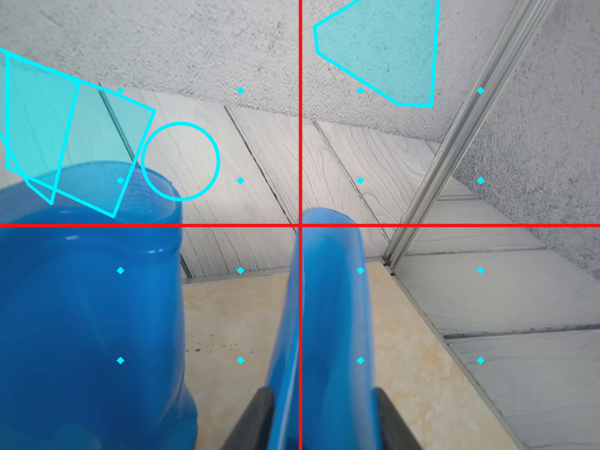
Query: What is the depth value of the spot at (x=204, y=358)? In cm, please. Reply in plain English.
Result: Maybe 32.8 cm.
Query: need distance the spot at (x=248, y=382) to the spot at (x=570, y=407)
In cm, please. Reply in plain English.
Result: The distance is about 44.3 cm.
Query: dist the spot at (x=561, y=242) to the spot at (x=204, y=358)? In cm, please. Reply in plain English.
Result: I get 69.3 cm.
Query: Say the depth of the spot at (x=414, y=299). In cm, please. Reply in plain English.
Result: It's roughly 48.9 cm from the lens.
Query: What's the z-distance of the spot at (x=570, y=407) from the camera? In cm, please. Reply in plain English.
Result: Depth: 34.1 cm.
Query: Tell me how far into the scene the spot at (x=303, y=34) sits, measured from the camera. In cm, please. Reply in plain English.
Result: Estimated at 46.1 cm.
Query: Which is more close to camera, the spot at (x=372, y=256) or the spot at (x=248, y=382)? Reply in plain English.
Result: Should be the spot at (x=248, y=382).
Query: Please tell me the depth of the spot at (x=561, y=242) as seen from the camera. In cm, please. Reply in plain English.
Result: Roughly 52.2 cm from the viewpoint.
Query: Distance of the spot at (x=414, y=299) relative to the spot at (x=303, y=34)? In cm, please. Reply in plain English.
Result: It's about 48.1 cm.
